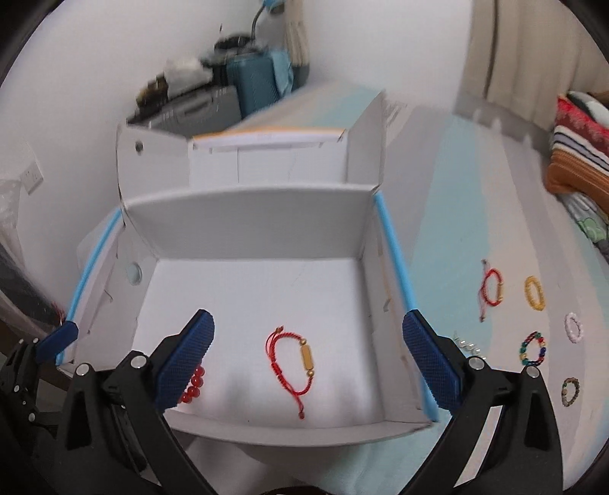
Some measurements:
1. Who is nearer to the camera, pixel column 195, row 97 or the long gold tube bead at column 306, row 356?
The long gold tube bead at column 306, row 356
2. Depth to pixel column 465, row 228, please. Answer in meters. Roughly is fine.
Around 0.37 m
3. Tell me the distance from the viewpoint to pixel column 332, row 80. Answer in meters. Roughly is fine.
Around 1.01 m
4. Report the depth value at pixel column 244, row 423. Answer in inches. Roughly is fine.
Around 7 in
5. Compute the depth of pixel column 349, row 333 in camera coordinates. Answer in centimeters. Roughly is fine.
Around 25 cm
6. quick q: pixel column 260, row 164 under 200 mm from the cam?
No
